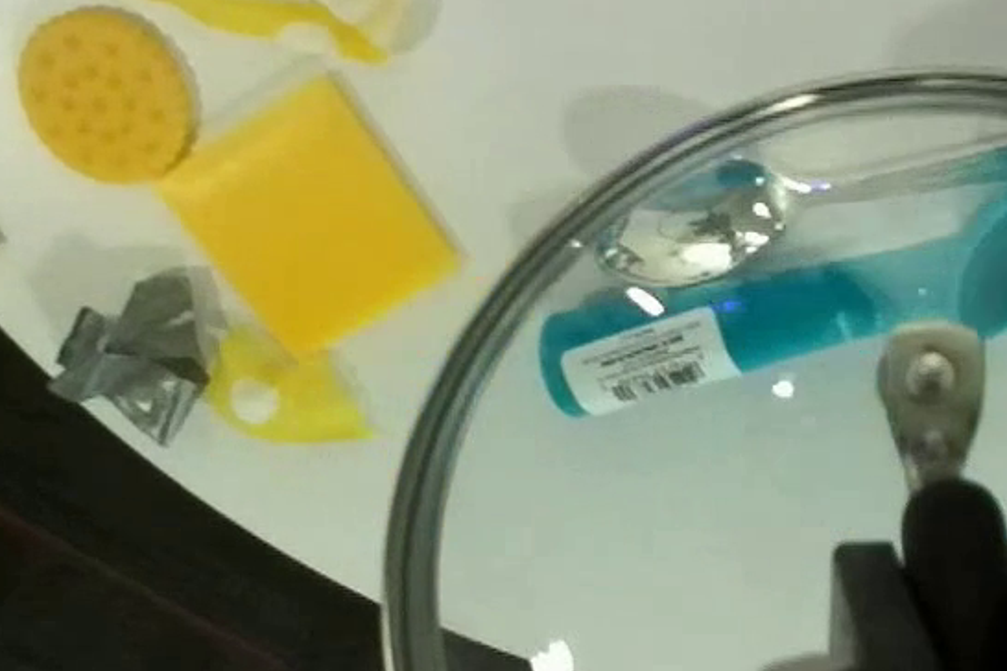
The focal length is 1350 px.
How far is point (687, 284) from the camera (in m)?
0.37
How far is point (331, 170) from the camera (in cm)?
38.1
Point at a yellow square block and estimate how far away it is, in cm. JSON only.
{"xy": [292, 200], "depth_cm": 38.6}
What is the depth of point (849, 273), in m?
0.37
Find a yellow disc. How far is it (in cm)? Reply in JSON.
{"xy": [104, 83], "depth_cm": 37.5}
